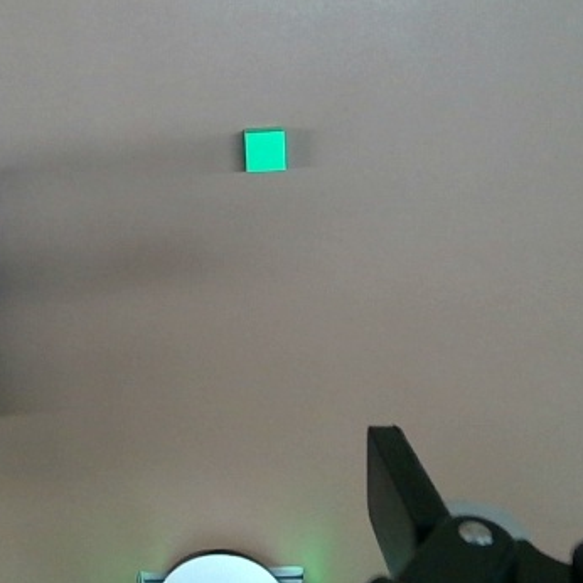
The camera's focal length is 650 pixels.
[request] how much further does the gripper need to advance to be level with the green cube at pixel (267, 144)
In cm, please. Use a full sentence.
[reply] The fingertips would draw even with the green cube at pixel (267, 144) after a forward move of 43.3 centimeters.
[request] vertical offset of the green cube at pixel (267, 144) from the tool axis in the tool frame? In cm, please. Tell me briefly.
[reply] You'd move 6.2 centimeters up.
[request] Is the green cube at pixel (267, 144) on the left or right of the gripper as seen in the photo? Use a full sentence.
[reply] From the hand's current position, the green cube at pixel (267, 144) is to the right.
